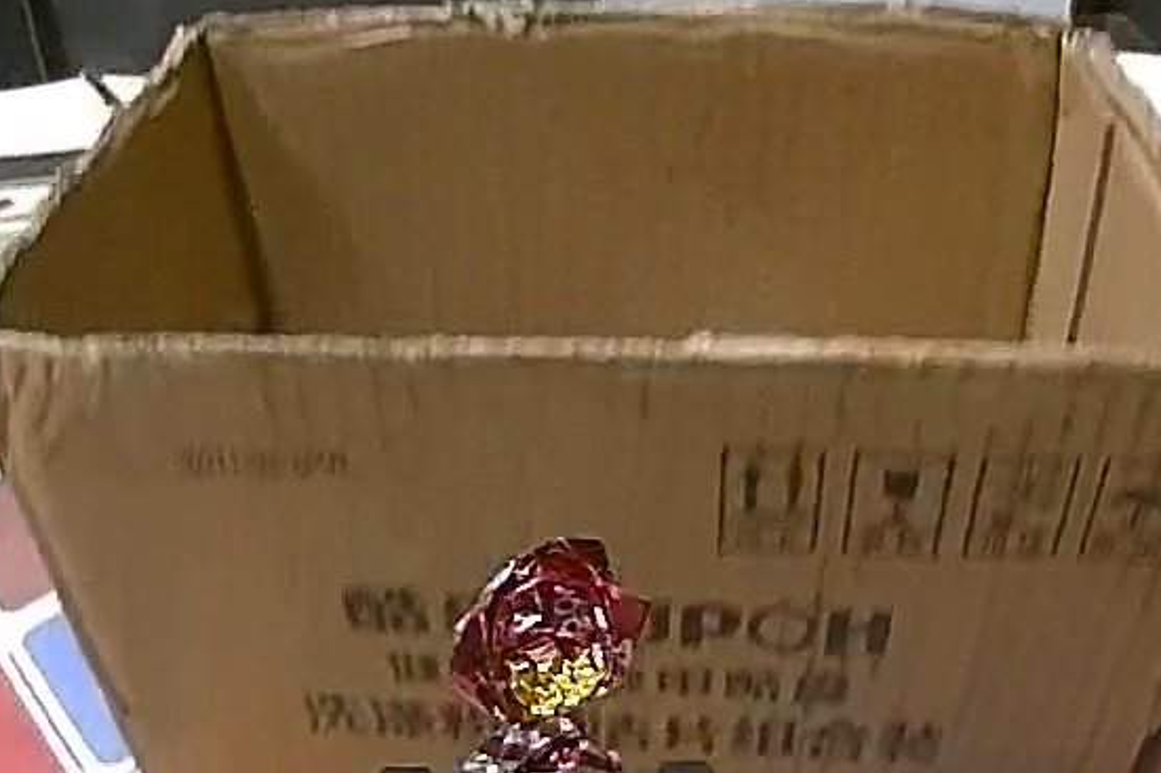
The Euclidean distance from the box at 923,367 to the red snack wrapper at 548,635 measures 95 millimetres.
From the camera's viewpoint, the farther of the box at 923,367 and the red snack wrapper at 548,635 is the box.
Width-wise, the red snack wrapper at 548,635 comes in at 18 millimetres.
